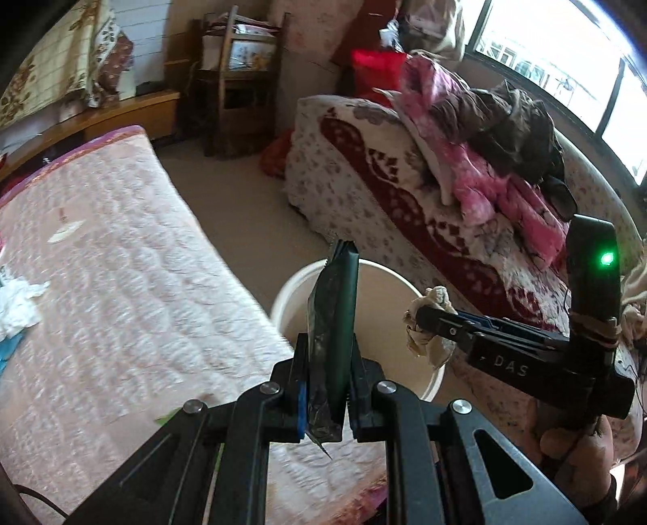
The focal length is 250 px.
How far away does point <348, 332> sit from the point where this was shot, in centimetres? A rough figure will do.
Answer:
About 9 centimetres.
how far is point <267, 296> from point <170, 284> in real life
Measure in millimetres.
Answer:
Roughly 561 millimetres in a straight line.
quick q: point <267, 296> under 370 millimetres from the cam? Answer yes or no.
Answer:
no
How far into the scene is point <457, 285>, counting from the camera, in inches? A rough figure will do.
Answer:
I'd estimate 21 inches.
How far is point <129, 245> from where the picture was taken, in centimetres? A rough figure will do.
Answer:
About 22 centimetres.
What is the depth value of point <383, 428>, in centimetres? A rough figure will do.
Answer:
Close to 7 centimetres.
